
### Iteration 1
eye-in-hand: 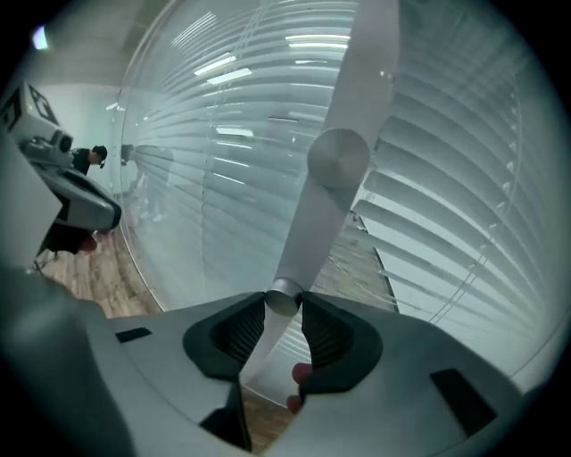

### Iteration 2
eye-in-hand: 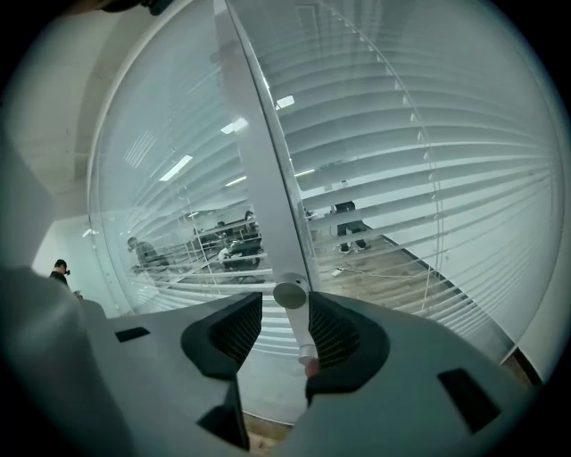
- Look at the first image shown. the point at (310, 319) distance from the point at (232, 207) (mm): 145
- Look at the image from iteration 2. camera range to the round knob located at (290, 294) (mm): 108
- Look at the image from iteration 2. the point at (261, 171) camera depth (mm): 110
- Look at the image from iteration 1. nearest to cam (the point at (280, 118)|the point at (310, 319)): point at (310, 319)
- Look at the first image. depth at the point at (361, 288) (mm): 119
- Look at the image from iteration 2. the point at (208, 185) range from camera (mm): 167
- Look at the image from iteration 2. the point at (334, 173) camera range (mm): 110
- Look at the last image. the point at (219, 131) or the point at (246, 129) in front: point at (246, 129)
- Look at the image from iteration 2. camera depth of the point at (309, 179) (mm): 116
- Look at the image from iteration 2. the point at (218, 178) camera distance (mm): 161
